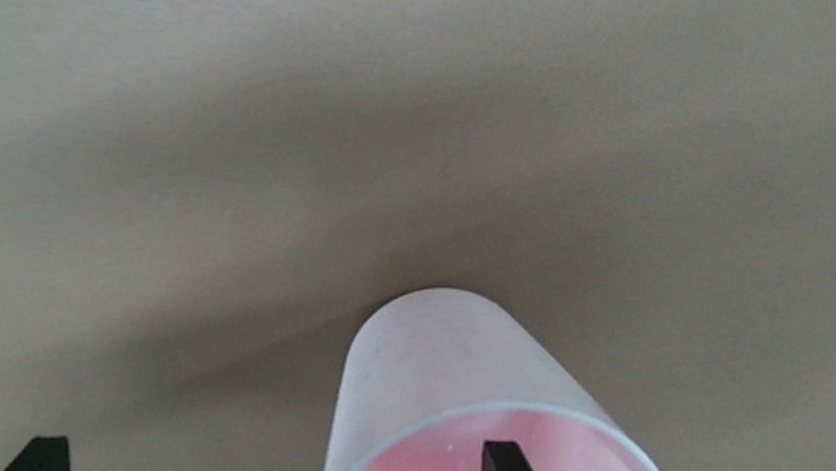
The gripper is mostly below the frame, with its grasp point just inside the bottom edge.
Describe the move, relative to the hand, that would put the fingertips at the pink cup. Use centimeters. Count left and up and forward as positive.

-3.7, 2.4, -1.0

